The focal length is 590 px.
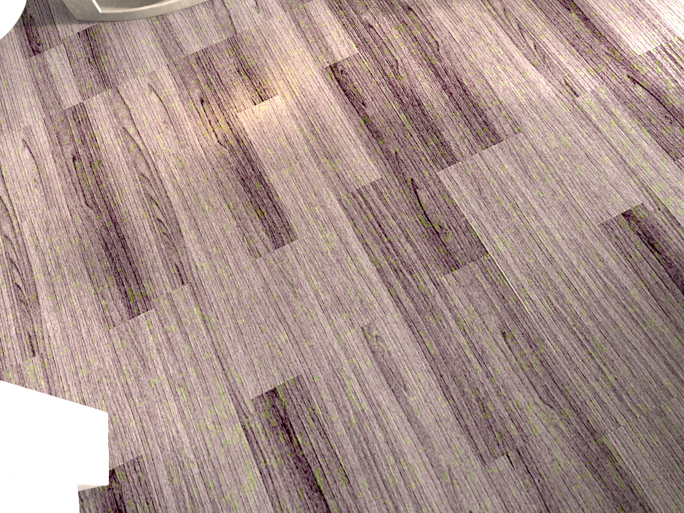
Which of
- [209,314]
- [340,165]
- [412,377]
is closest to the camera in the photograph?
[412,377]

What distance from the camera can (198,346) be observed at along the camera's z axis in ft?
4.26

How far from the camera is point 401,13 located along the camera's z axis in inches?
64.2

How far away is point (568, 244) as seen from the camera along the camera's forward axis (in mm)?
1304

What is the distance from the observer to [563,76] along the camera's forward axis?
1.49 m

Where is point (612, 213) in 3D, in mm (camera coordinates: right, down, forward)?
(604, -45, 1324)

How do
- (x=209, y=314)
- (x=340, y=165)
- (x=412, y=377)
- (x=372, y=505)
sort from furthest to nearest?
1. (x=340, y=165)
2. (x=209, y=314)
3. (x=412, y=377)
4. (x=372, y=505)

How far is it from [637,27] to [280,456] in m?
1.36

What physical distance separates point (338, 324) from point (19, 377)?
720mm

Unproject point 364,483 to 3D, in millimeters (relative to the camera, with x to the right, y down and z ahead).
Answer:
(43, 485, 1148)

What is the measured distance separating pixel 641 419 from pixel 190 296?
970mm

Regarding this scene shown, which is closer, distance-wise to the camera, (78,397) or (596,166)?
(78,397)

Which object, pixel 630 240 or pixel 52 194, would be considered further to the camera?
pixel 52 194

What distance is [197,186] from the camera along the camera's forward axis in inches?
57.8

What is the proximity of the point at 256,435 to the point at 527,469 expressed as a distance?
53 centimetres

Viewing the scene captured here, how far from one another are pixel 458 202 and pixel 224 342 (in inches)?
24.3

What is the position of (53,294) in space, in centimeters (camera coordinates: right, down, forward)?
(-68, 14, 139)

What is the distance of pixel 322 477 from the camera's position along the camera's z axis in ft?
3.81

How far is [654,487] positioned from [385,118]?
3.20ft

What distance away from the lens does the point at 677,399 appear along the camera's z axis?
1151mm

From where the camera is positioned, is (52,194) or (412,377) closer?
(412,377)

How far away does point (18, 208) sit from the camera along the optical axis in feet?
4.92

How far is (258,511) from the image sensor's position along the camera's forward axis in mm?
1147
